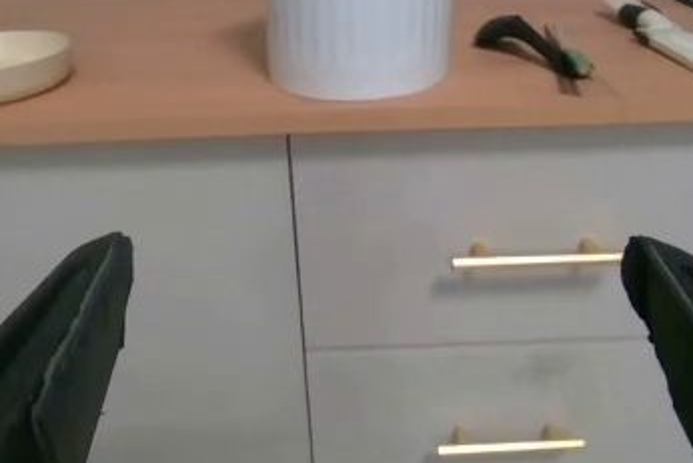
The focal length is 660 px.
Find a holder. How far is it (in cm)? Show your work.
Position in the image: (357, 1)
Endpoints: (269, 6), (451, 6)
Size in the image = 451 − 269 = 182 px
Physical size ≈ 13.1 cm
Depth = focal length × physical size ÷ size in the image = 660 × 13.1 ÷ 182 = 47.5 cm
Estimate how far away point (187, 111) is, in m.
0.472
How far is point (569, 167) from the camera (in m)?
0.508
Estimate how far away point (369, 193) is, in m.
0.513
